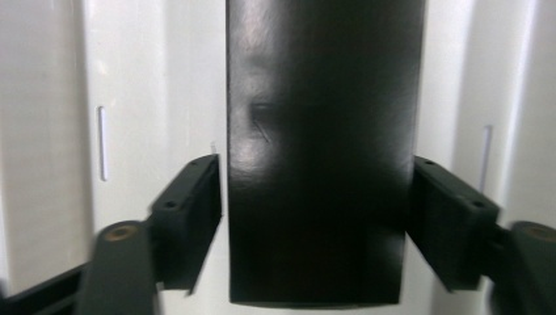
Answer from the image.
Euclidean the flat black box at pixel <321, 151>–point <464, 32>: 95 millimetres
Euclidean point <382, 261>–point <285, 251>: 27 millimetres
Euclidean point <239, 42>–point <270, 163>: 32 millimetres
